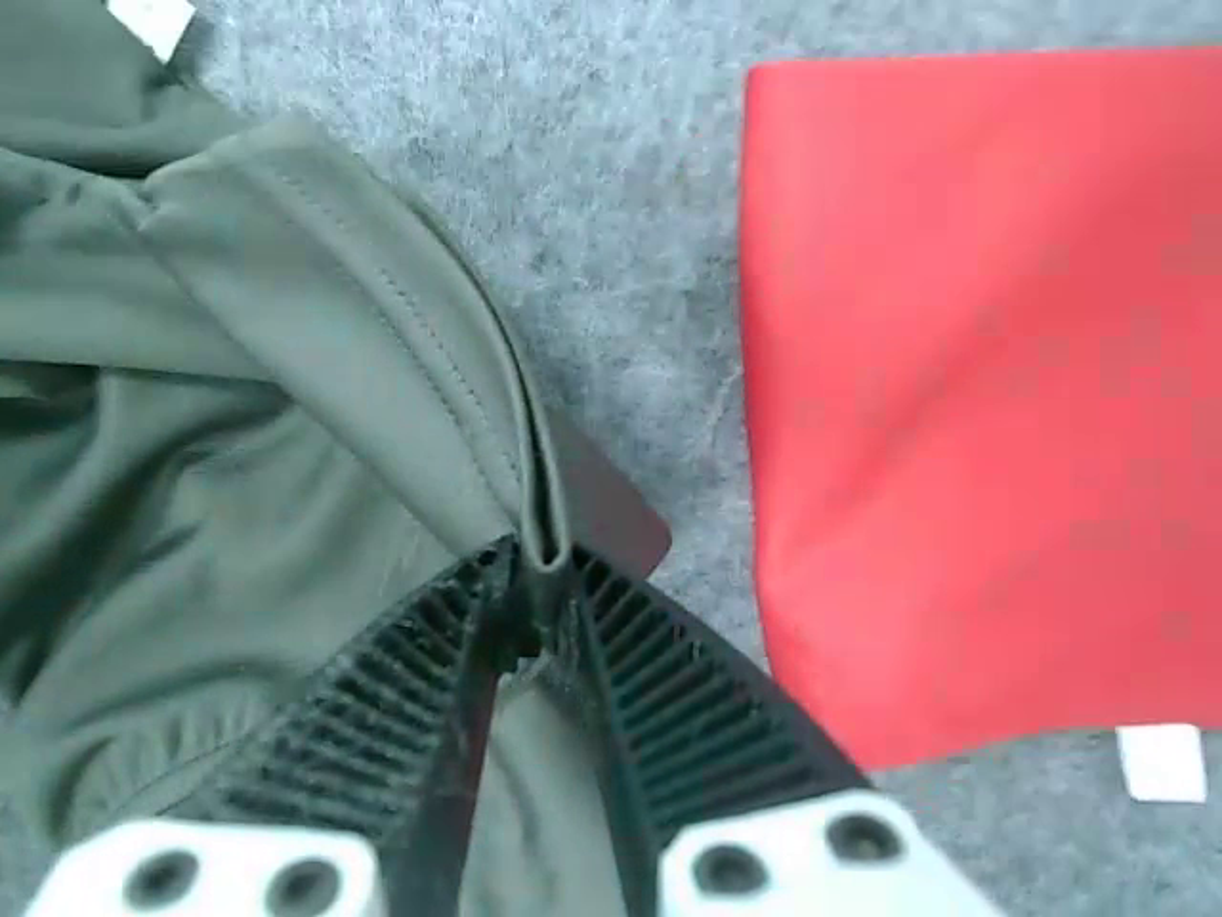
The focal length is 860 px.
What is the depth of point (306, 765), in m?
0.087
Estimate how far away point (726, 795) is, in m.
0.085
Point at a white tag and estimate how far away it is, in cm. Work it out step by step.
Position in the image: (1159, 755)
Opposite edges: (1121, 763), (1203, 763)
Size in pixels = 1203 - 1121 = 82 px
Physical size ~ 1.8 cm
Distance from the camera = focal length * physical size / size in pixels = 860 * 1.8 / 82 = 18.9 cm
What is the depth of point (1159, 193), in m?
0.176
